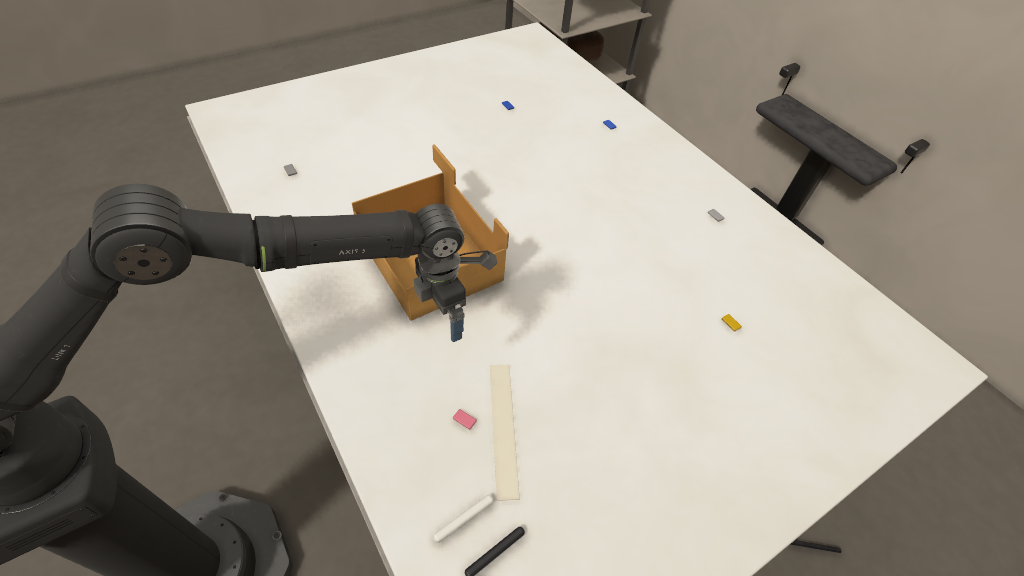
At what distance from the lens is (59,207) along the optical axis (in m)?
2.449

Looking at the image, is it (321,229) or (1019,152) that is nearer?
(321,229)

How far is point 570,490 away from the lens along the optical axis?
3.548ft

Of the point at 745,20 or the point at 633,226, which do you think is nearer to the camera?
the point at 633,226

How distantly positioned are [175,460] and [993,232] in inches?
114.46

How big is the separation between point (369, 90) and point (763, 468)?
1.651 metres

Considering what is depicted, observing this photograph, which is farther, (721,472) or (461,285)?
(721,472)

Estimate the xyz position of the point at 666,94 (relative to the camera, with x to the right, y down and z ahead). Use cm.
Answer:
(85.1, -106.6, 304.7)

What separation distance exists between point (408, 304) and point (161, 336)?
135.2 cm

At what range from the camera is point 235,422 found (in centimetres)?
187.5

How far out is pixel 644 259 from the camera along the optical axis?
1487 millimetres

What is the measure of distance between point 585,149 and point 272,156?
3.158 feet

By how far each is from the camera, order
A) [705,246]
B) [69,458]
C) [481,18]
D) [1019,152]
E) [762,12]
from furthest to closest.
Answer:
1. [481,18]
2. [762,12]
3. [1019,152]
4. [705,246]
5. [69,458]

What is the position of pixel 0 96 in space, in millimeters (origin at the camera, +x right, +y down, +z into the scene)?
(-2654, -994, 2870)

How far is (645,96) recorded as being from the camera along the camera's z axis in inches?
125.60

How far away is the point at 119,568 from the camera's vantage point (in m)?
1.140

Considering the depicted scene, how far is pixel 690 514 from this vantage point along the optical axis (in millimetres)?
1067

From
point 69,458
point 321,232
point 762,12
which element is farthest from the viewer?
point 762,12

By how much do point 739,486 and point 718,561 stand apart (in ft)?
0.522

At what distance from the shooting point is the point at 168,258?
0.677 m

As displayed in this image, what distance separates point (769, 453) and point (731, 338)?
289mm

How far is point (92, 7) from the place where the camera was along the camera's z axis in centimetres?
282.1

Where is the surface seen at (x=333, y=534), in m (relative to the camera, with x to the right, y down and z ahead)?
(-0.540, 0.746, 1.673)
